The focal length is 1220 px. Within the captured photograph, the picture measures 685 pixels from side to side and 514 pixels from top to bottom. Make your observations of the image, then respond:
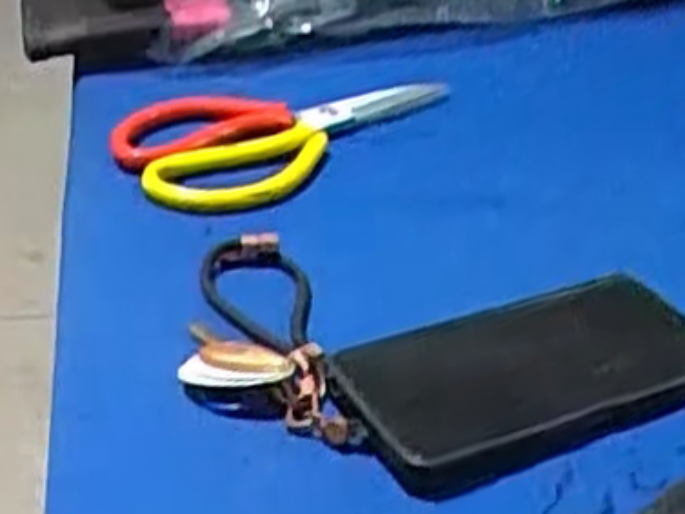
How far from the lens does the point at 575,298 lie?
1.780 feet

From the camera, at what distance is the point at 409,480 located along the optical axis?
18.19 inches

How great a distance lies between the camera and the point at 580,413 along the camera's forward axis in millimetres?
497

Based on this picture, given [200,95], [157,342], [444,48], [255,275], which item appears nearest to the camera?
[157,342]

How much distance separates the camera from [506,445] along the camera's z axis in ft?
1.572

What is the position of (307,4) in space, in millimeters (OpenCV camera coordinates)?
(-22, -161, 780)

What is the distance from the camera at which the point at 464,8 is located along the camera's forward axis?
0.826 m

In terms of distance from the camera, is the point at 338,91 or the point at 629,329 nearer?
the point at 629,329

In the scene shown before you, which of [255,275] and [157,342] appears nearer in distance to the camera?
[157,342]

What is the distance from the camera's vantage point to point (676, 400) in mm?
513

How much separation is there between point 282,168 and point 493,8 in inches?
9.66

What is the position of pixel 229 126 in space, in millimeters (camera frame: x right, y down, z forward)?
(-65, -75, 698)

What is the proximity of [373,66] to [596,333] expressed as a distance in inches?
12.74

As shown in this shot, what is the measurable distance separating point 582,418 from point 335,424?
100 mm

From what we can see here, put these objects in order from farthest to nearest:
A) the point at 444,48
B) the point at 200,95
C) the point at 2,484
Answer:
the point at 2,484 → the point at 444,48 → the point at 200,95

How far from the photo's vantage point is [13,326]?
1840 mm

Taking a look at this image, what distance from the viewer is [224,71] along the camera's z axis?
77.3cm

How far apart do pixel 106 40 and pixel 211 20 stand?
0.070m

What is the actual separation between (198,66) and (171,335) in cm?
28.9

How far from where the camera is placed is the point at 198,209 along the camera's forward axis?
2.090ft

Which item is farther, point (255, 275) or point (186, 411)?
point (255, 275)

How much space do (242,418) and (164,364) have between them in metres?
0.046

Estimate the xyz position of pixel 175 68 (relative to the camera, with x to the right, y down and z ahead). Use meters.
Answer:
(-0.107, -0.121, 0.776)
